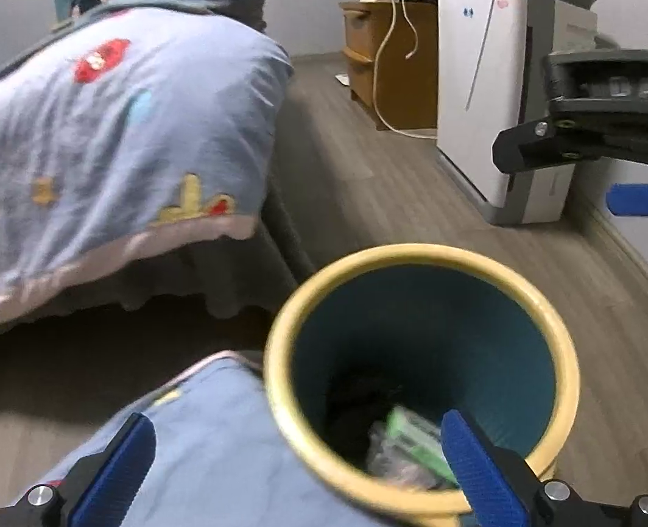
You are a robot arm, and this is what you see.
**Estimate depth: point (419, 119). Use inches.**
51.6 in

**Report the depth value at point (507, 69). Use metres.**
0.625 m

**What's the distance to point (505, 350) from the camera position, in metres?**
0.353 m

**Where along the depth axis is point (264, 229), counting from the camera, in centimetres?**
47.7 cm

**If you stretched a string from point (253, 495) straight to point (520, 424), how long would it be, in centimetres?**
26.5 cm

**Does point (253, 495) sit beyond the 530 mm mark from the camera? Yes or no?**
No

